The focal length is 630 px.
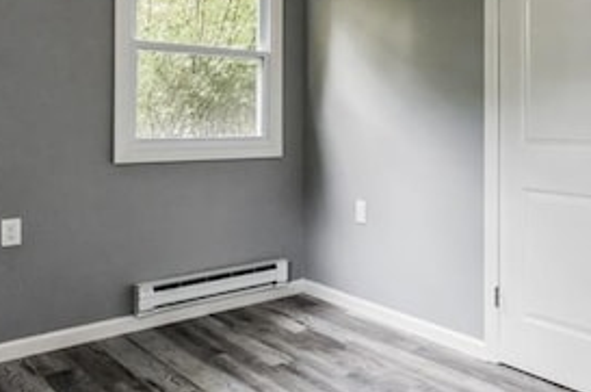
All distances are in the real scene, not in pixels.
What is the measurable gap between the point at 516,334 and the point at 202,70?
2302mm

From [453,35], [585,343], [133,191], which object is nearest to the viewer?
[585,343]

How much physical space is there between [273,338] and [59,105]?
160 centimetres

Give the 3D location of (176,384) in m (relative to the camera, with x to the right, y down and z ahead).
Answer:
(-0.47, 0.79, 3.00)

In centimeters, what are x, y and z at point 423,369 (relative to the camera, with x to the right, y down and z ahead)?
(61, 79, 295)

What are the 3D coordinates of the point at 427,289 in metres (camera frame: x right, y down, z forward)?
(0.71, 0.48, 3.31)

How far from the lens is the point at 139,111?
365 cm

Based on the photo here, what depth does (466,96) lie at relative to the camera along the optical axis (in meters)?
2.97

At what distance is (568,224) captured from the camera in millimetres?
2517

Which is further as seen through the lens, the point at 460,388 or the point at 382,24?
the point at 382,24

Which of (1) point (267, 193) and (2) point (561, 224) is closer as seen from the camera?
(2) point (561, 224)

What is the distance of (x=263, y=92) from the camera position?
4.05 meters

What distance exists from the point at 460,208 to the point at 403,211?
0.42m

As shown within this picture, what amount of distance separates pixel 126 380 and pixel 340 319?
117cm

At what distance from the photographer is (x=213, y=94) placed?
3.90 metres

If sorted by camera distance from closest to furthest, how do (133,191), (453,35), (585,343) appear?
(585,343) < (453,35) < (133,191)

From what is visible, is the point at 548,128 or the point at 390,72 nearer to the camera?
the point at 548,128

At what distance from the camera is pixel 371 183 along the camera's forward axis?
3.65m

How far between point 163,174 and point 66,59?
0.78m

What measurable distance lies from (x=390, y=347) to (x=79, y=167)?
71.8 inches

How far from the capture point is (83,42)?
11.2 ft

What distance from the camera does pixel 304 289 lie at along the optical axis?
425cm

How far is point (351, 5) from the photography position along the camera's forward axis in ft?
12.0
